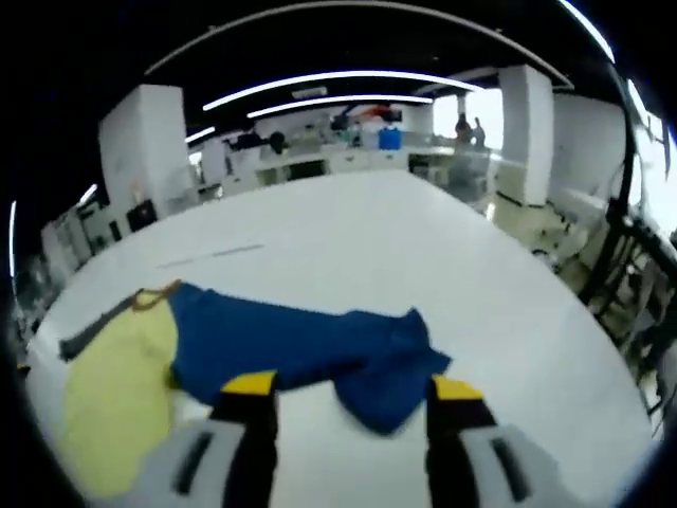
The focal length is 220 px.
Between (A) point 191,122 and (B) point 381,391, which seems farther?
(A) point 191,122

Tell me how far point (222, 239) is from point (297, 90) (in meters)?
6.398

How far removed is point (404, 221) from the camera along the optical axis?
405 mm

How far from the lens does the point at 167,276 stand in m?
0.341

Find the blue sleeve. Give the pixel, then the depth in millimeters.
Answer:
(317, 344), 188 millimeters

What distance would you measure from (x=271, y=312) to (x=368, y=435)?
0.162 m

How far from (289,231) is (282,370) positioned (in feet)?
1.027

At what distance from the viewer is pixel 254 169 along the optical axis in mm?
1990

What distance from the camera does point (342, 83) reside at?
4.395 m

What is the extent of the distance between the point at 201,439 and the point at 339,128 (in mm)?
6588

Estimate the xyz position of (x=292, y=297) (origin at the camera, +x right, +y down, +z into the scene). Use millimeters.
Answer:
(-65, 28, 256)

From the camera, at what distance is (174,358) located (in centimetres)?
17.5

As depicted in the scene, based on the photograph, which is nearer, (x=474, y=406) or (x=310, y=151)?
(x=474, y=406)

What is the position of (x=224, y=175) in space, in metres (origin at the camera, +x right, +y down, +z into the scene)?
(-1.338, -1.082, 1.986)

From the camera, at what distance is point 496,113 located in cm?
289.7

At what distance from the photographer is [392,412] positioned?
129 millimetres

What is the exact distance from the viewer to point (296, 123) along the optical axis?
5119 millimetres

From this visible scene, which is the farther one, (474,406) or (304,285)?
(304,285)
